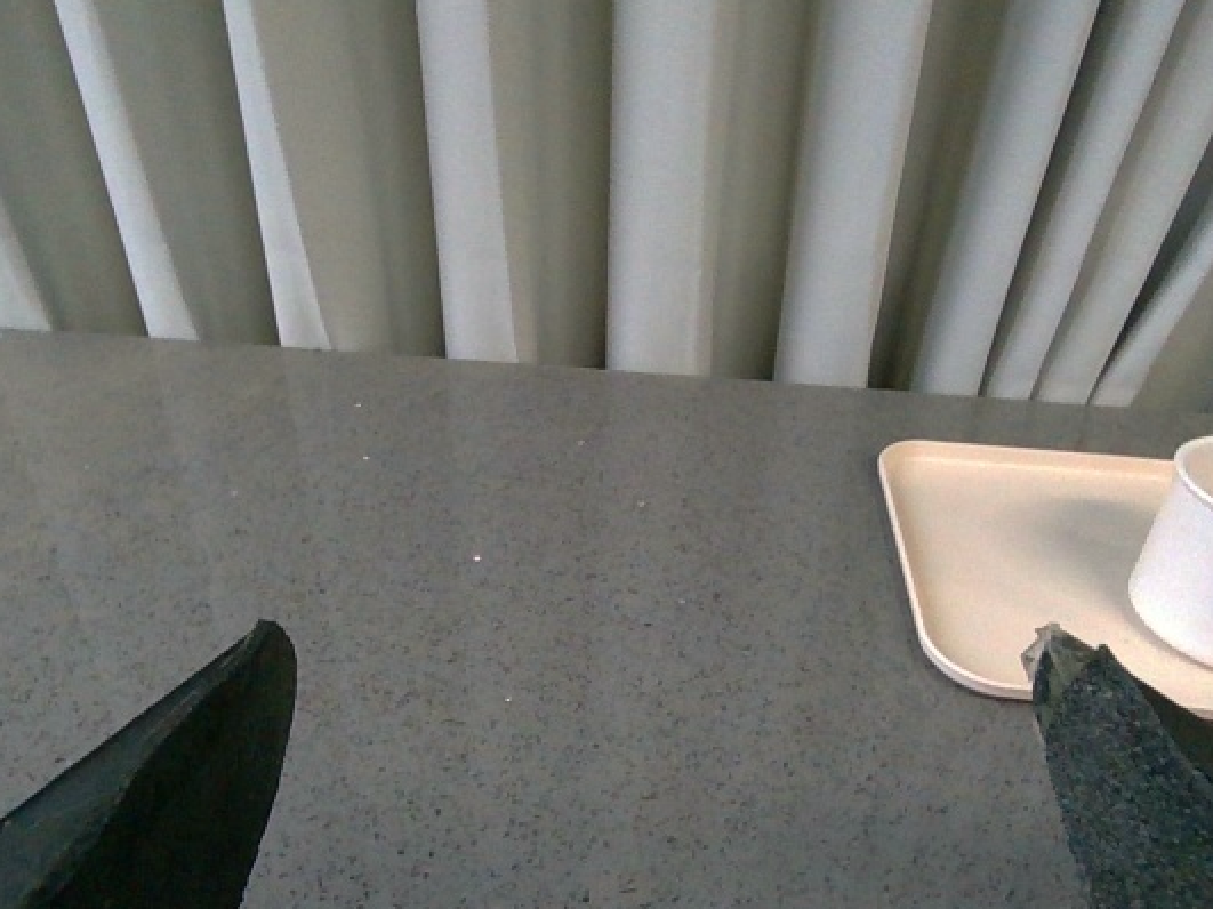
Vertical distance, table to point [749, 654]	0.0 centimeters.
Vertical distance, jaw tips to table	23.6 centimeters.
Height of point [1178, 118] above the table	20.6 centimeters.
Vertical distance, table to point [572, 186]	13.6 centimeters.
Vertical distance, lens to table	30.7 centimeters.
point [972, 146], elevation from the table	17.9 centimeters.
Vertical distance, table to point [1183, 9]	26.4 centimeters.
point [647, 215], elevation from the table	12.7 centimeters.
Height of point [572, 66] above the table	21.9 centimeters.
